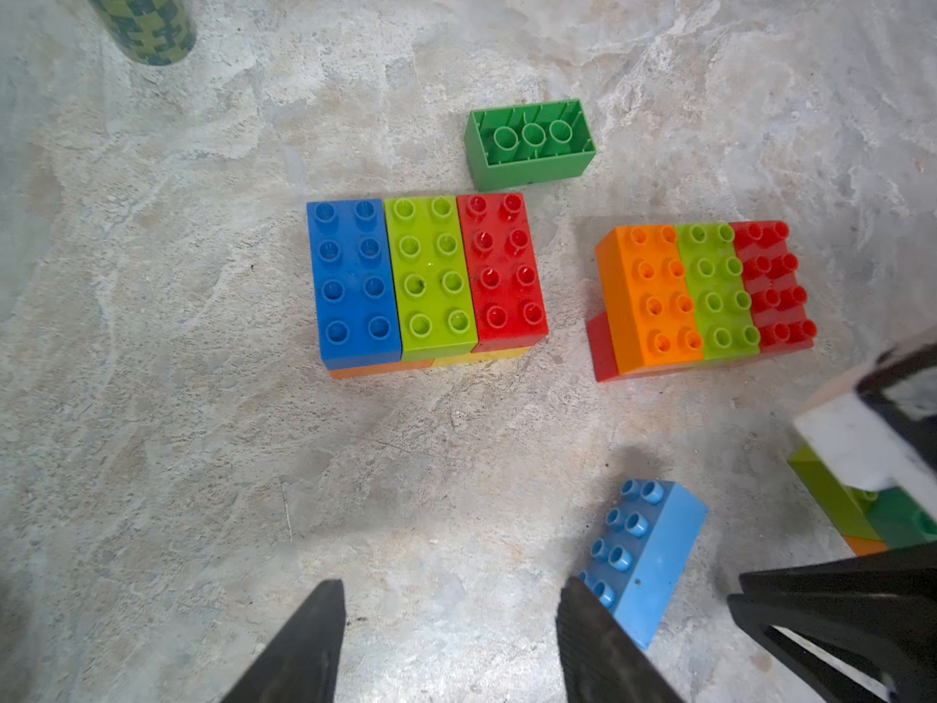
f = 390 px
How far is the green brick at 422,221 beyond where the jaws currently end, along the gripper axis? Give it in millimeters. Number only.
113
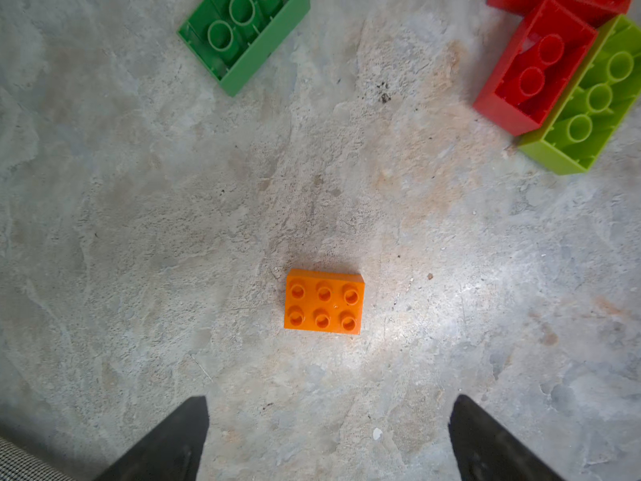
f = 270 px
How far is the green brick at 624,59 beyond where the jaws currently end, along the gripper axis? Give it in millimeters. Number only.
105
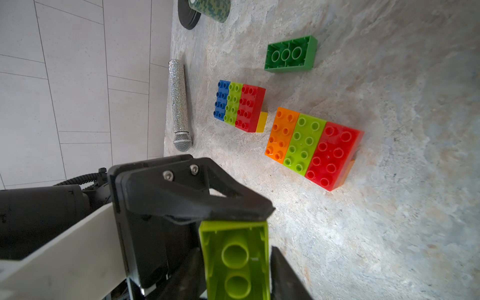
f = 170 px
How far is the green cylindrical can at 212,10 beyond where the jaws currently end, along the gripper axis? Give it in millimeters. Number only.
346
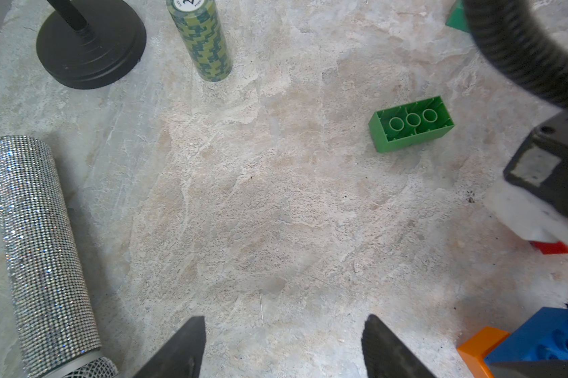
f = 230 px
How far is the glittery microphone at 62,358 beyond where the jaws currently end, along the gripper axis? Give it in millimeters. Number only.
21
